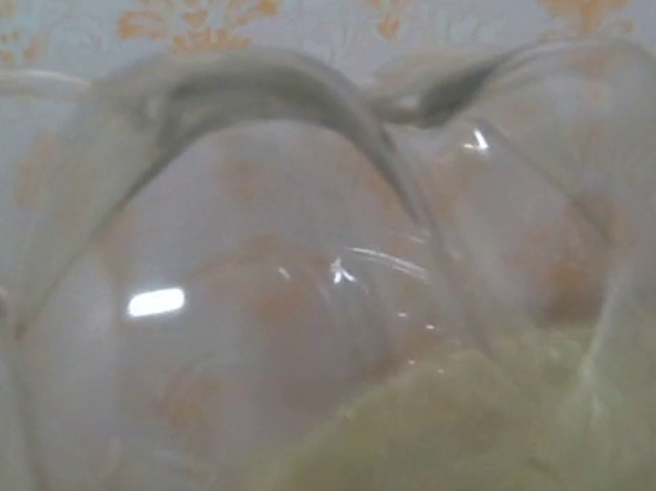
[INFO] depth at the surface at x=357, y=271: 312 millimetres
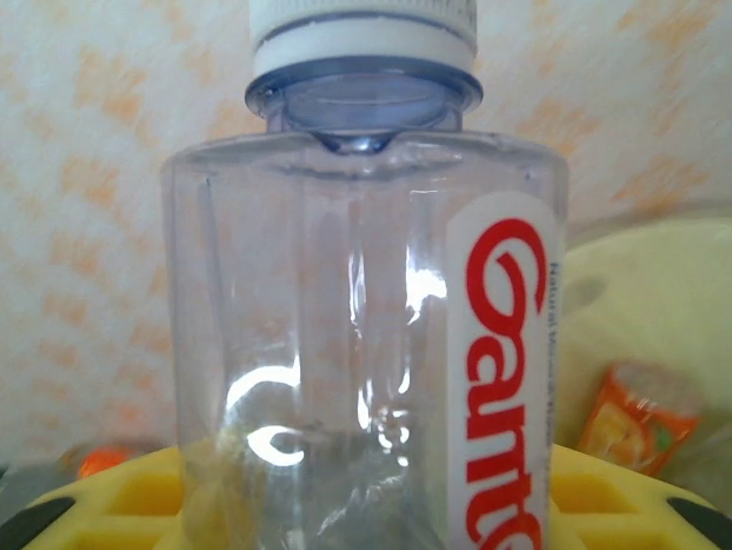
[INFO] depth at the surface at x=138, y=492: 69 millimetres
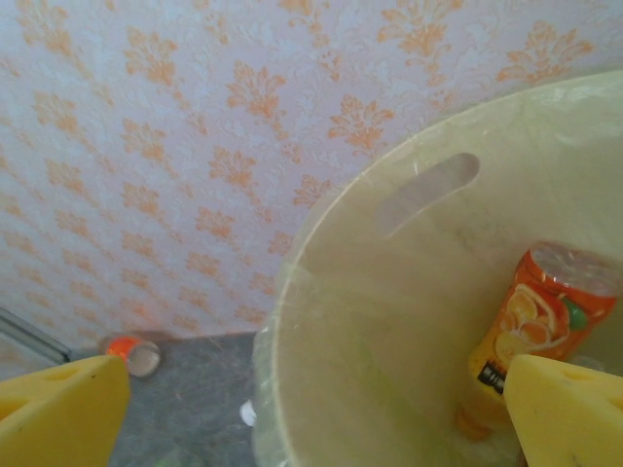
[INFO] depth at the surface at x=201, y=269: 539 millimetres
